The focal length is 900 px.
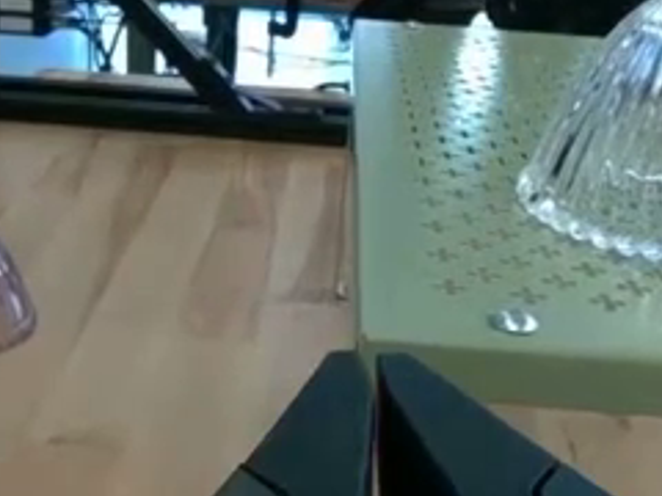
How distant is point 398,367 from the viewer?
0.10 metres

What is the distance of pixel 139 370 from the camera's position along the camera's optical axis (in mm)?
430

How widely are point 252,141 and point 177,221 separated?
186mm

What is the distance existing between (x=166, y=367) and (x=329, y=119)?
1.280 ft

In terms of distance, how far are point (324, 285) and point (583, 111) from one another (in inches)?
12.38

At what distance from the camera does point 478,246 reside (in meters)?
0.20

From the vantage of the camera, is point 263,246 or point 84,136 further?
point 84,136

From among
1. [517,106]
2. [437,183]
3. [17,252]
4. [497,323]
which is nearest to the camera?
[497,323]

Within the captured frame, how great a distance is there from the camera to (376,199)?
226 mm

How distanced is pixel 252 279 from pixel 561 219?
327 mm

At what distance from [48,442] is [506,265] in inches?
9.81

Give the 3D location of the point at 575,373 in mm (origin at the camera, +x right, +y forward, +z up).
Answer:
(44, 165, -23)

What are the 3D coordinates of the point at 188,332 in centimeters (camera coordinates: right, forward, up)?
(-7.5, 46.8, -4.4)

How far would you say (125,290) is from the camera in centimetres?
50.4

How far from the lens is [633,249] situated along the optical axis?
20.6 cm

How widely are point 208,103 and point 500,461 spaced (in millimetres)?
728

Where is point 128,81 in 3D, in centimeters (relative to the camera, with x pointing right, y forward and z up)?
(-18.8, 82.6, 15.4)

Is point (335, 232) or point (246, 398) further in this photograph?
point (335, 232)

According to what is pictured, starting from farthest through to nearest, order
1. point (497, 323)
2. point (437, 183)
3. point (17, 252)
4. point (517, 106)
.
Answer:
point (17, 252) → point (517, 106) → point (437, 183) → point (497, 323)

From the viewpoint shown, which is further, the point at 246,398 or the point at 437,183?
the point at 246,398

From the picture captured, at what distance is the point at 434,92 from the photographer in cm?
32.7

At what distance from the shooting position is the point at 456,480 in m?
0.07

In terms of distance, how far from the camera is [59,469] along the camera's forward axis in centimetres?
35.9
